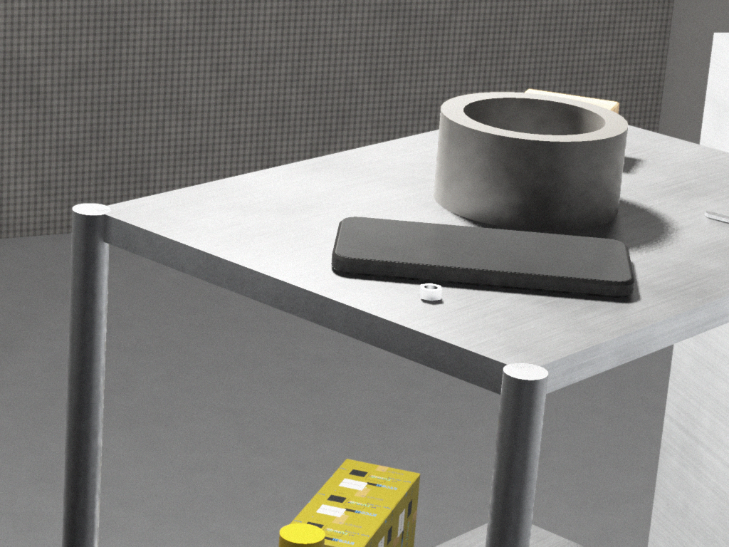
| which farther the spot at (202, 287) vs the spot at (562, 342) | The spot at (202, 287) |
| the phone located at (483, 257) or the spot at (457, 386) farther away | The spot at (457, 386) |
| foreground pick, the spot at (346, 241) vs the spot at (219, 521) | The spot at (346, 241) |
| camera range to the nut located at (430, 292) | 98.9 cm |
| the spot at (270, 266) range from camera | 102.1 cm |
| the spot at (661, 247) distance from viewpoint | 109.5 cm |
